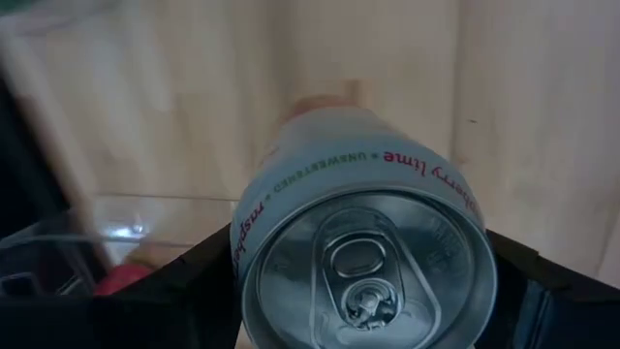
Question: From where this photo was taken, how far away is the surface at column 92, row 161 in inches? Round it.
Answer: 12 inches

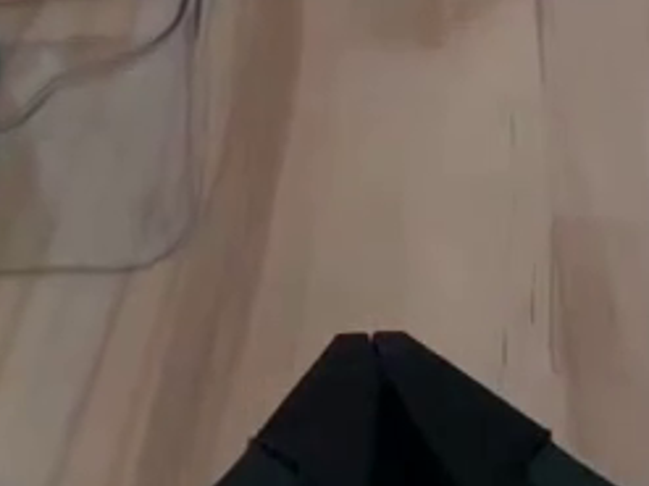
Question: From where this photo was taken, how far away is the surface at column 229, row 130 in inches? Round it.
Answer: 15 inches

